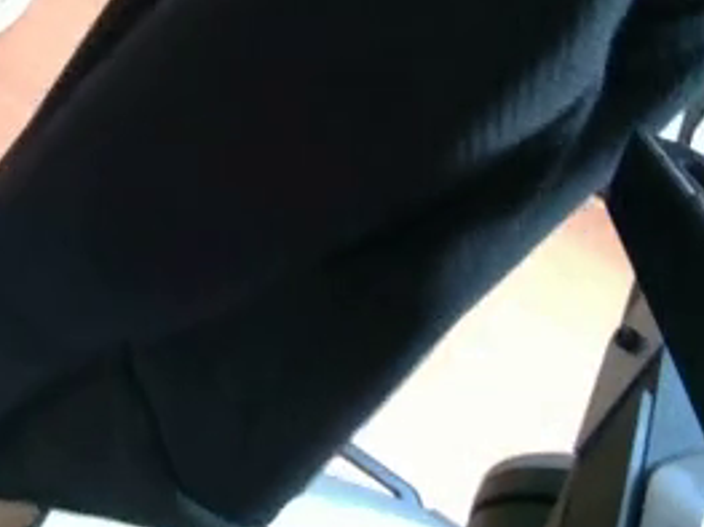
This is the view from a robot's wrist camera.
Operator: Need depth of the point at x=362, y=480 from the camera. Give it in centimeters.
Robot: About 99.4 centimeters from the camera.
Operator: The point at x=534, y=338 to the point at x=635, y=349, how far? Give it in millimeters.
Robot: About 1165 millimeters.
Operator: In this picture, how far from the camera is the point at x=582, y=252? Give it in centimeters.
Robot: About 166.9 centimeters from the camera.
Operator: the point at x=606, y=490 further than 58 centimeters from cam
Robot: No
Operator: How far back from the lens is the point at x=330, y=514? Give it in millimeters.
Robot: Roughly 921 millimeters from the viewpoint.
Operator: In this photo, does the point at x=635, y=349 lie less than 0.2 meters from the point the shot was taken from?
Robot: No
